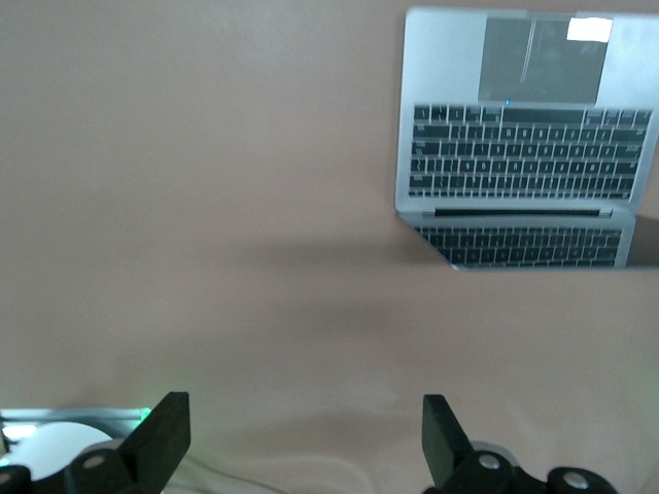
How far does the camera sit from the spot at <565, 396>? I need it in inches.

22.3 in.

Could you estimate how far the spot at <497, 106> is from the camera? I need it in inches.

17.1 in.

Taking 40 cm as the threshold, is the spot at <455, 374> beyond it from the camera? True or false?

True.

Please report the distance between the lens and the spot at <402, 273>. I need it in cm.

49.4 cm.

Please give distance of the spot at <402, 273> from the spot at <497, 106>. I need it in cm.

21.7 cm.

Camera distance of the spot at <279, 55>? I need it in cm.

41.0 cm.

